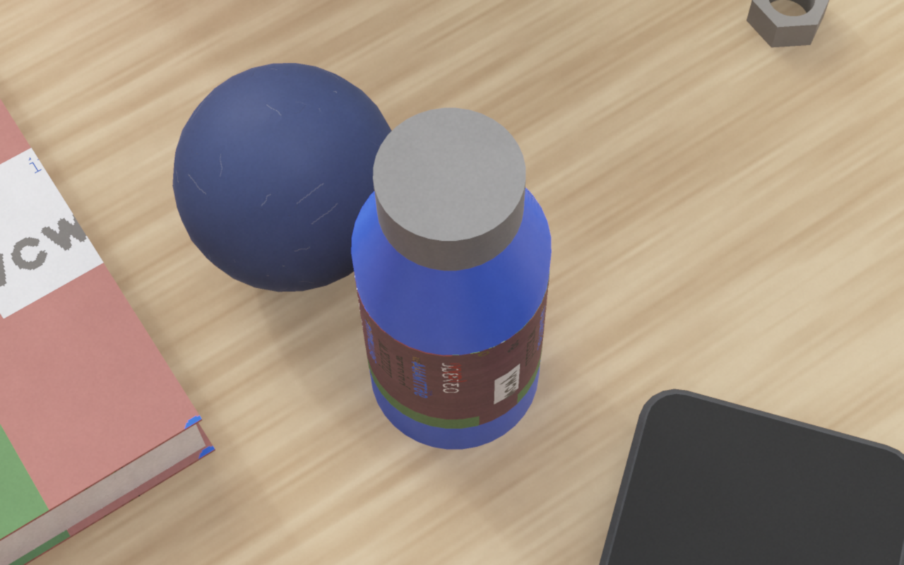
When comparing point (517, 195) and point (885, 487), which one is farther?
point (885, 487)

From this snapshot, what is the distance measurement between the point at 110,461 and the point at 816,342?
7.00 inches

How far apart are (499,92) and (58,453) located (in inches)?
6.12

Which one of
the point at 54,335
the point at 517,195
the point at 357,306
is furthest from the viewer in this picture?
the point at 357,306

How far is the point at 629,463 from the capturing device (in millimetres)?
376

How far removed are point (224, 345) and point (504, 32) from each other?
12.1 centimetres

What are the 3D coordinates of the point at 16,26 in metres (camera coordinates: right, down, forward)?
(-0.124, -0.073, 0.443)

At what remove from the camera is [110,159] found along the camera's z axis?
1.390ft

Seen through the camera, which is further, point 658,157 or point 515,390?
point 658,157

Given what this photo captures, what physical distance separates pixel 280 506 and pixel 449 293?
9.3 cm

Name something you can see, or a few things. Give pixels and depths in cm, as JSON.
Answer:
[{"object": "ball", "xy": [278, 174], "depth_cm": 35.9}]

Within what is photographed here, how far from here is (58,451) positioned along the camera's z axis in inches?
14.33

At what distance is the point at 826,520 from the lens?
36.9cm

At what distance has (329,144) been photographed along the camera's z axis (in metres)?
0.363

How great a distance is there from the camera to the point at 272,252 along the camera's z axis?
14.44 inches

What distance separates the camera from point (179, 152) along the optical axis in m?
0.376

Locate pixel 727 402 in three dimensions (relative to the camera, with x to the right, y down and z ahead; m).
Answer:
(0.068, 0.029, 0.384)

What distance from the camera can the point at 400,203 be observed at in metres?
0.302
